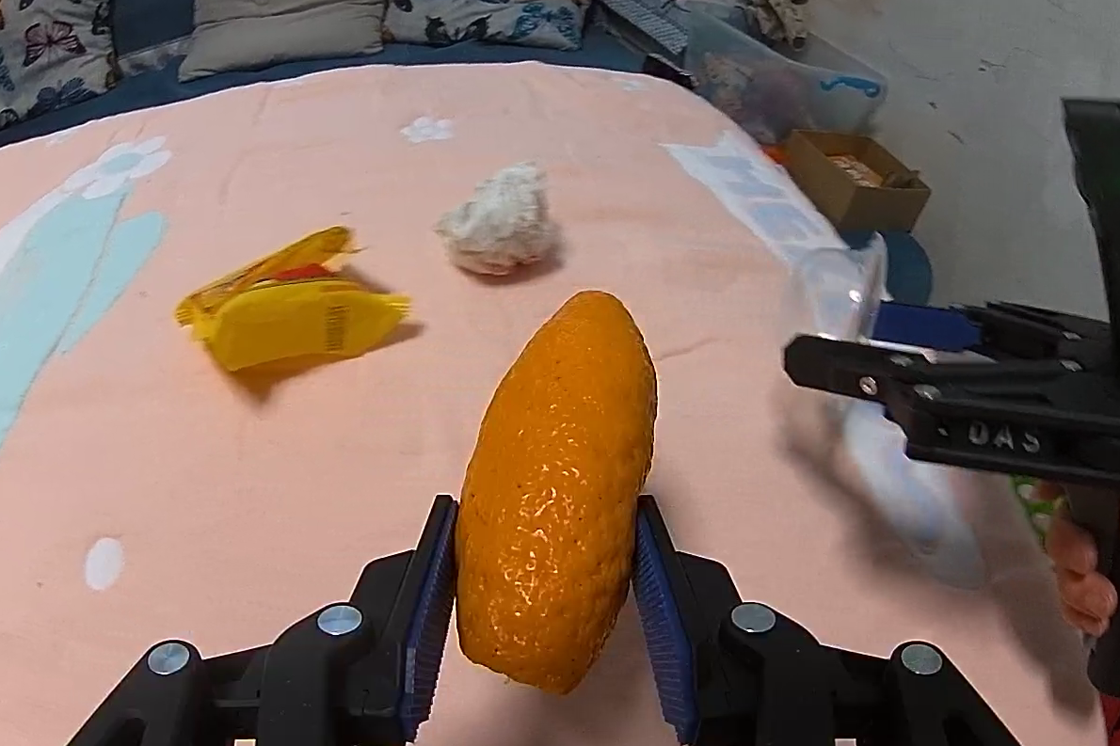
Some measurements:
How far from the camera would you say the pink blanket located at (70, 479) is? [centimetres]
It may not be in the frame, in which case answer "skip". 18.9
Where in the image do you see a yellow wrapper, and how far from the camera (in centimetres)? It may not be in the frame, in which case answer "skip". (296, 310), 22.1 cm
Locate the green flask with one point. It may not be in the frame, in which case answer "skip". skip
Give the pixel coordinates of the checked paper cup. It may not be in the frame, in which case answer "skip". skip
Point to a crumpled white tissue, then give the depth in centimetres. It may not be in the frame, in which case answer "skip". (500, 221), 26.6 cm
